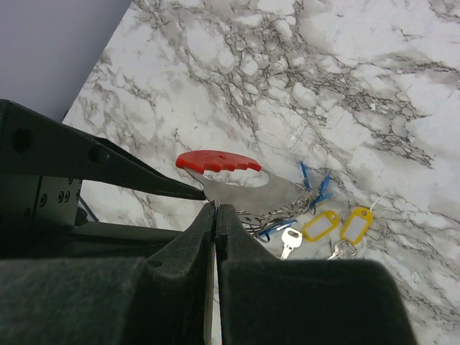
One of the keys measures 0.023 m across.
From one end to the other, the keys are roughly 0.048 m.
Relative to the camera, the keys sit at a depth of 0.340 m.
